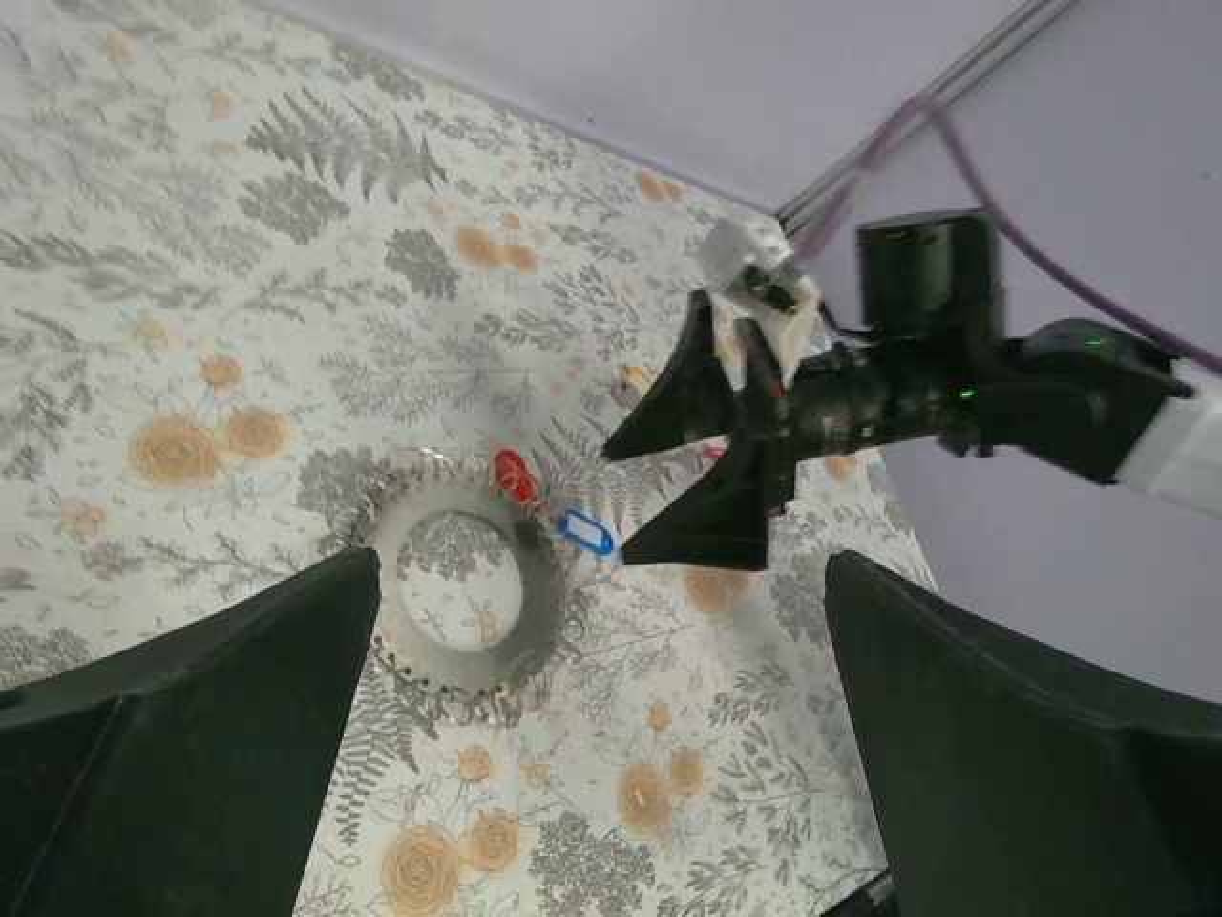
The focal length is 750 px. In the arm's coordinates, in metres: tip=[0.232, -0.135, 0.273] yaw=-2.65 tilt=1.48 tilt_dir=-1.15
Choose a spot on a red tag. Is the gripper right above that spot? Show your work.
Red tag: at (510, 467)
Where the gripper would land: (240, 775)
Offset right in the picture ≈ 0.117 m
Offset up in the picture ≈ 0.208 m
Picture right, in the arm's axes = (cos(yaw), sin(yaw)) = (cos(-2.65), sin(-2.65)) = (-0.882, -0.472)
Picture up, in the arm's axes = (-sin(yaw), cos(yaw)) = (0.472, -0.882)
Move = offset right * picture right + offset up * picture up = 0.117 * (-0.882, -0.472) + 0.208 * (0.472, -0.882) = (-0.005, -0.239) m
New position = tip + move = (0.232, -0.135) + (-0.005, -0.239) = (0.227, -0.374) m
Distance to move = sqrt((-0.005)^2 + (-0.239)^2) = 0.239 m
Lined up (within 0.02 m)? 0.239 >= 0.02, so no
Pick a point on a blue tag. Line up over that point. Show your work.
Blue tag: at (575, 524)
Where the gripper would land: (240, 775)
Offset right in the picture ≈ 0.172 m
Offset up in the picture ≈ 0.184 m
Picture right, in the arm's axes = (cos(yaw), sin(yaw)) = (cos(-2.65), sin(-2.65)) = (-0.882, -0.472)
Picture up, in the arm's axes = (-sin(yaw), cos(yaw)) = (0.472, -0.882)
Move = offset right * picture right + offset up * picture up = 0.172 * (-0.882, -0.472) + 0.184 * (0.472, -0.882) = (-0.065, -0.243) m
New position = tip + move = (0.232, -0.135) + (-0.065, -0.243) = (0.167, -0.378) m
Distance to move = sqrt((-0.065)^2 + (-0.243)^2) = 0.252 m
Already lined up (within 0.02 m)? 0.252 >= 0.02, so no
